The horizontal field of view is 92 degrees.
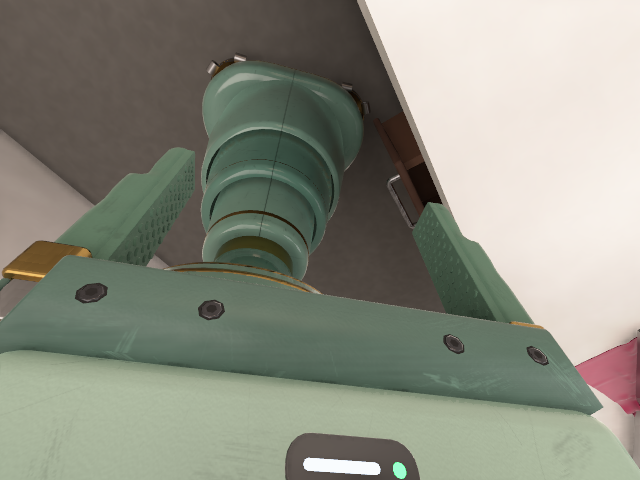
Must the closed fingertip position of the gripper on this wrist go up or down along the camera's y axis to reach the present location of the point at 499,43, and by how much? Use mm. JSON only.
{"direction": "up", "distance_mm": 151}

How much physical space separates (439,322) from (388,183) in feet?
2.691

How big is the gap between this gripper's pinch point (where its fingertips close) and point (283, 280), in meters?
0.161

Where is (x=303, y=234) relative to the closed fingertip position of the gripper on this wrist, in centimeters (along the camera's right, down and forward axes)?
(-2.4, 1.3, 36.2)

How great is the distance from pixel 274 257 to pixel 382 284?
4.162 ft

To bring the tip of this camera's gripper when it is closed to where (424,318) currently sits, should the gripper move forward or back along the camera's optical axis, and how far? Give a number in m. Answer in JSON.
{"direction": "back", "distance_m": 0.081}

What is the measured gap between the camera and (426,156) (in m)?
0.357

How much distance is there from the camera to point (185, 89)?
3.470 feet

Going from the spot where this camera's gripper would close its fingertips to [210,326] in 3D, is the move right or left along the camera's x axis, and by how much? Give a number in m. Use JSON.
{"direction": "left", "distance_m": 0.017}

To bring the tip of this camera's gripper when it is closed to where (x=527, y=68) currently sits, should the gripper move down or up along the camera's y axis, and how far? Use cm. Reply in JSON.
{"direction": "up", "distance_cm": 13.6}

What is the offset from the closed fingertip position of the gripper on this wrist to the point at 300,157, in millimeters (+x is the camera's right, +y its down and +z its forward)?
(-34, -136, 442)

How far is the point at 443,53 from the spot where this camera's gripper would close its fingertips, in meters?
0.222

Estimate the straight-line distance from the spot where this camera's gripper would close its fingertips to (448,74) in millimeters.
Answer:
224

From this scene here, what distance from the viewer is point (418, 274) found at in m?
1.603

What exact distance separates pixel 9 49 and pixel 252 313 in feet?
4.819

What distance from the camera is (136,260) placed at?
9.6cm

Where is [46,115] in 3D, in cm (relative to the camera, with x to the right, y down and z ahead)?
(-97.0, -44.1, 110.2)

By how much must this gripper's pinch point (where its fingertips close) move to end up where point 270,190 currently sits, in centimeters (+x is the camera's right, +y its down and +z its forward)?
(-8.0, -6.2, 37.2)

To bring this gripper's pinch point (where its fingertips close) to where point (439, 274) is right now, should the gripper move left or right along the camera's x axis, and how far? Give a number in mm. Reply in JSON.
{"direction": "right", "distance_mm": 53}

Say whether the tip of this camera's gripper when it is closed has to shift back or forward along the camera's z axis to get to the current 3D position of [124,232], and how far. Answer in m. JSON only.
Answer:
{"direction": "back", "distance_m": 0.064}
